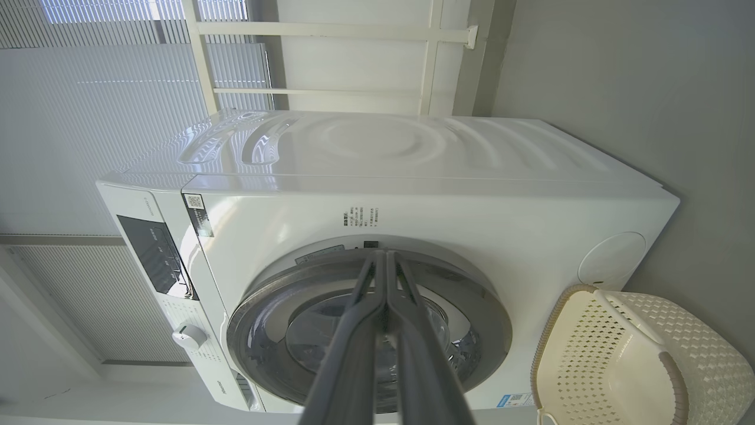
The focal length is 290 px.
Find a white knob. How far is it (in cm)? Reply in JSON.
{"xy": [190, 337], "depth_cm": 48.1}
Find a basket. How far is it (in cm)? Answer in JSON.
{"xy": [635, 366], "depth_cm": 46.4}
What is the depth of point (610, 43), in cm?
50.6
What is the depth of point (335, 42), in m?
0.95
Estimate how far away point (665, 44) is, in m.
0.40
